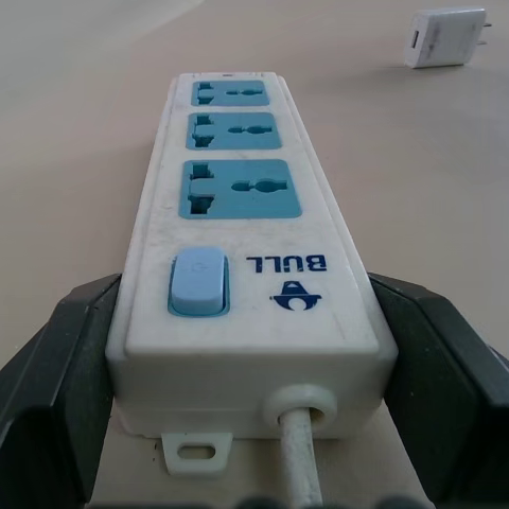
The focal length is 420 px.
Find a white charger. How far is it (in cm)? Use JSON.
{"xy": [442, 37], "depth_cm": 29.6}
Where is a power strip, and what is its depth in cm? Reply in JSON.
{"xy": [249, 320], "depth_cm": 8.3}
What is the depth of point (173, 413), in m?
0.089
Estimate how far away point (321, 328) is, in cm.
8.1
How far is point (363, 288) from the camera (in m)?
0.088
